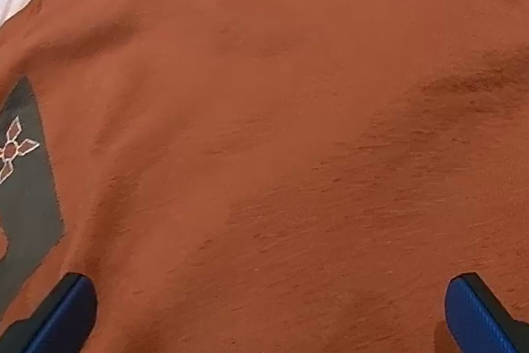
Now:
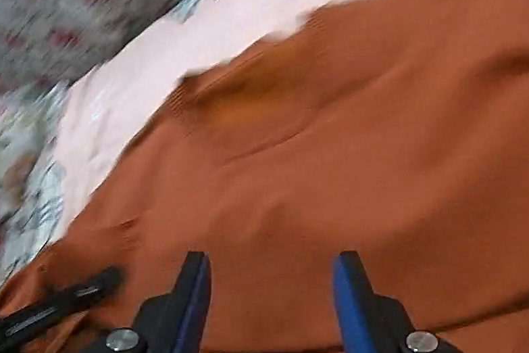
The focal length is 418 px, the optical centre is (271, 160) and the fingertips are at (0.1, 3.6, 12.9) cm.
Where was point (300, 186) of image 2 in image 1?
out of view
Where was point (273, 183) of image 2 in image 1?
out of view
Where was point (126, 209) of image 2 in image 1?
[64, 9]
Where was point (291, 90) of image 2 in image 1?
out of view
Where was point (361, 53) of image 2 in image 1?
out of view
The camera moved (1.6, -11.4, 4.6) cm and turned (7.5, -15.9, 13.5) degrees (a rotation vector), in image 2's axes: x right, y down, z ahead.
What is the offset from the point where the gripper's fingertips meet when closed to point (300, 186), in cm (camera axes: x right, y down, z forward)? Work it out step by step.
Match in image 1: out of view, so can't triangulate
Estimated depth ≈ 23.7 cm
Right of the camera = (x - centre x) · depth / focal length = (300 - 271) · 23.7 / 418 = 1.6 cm
Down from the camera = (y - centre y) · depth / focal length = (186 - 160) · 23.7 / 418 = 1.5 cm
From the fingertips = (right, down, depth) - fingertips = (1.6, 1.5, 23.7) - (0.1, 3.6, 12.9) = (1.5, -2.1, 10.8) cm
Between the fingers? no
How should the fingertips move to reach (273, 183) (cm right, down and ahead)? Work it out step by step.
Match in image 1: out of view, so can't triangulate
Estimated depth ≈ 25.0 cm
Right of the camera = (x - centre x) · depth / focal length = (273 - 271) · 25.0 / 418 = 0.1 cm
Down from the camera = (y - centre y) · depth / focal length = (183 - 160) · 25.0 / 418 = 1.4 cm
From the fingertips = (right, down, depth) - fingertips = (0.1, 1.4, 25.0) - (0.1, 3.6, 12.9) = (0.0, -2.2, 12.1) cm
Between the fingers? no
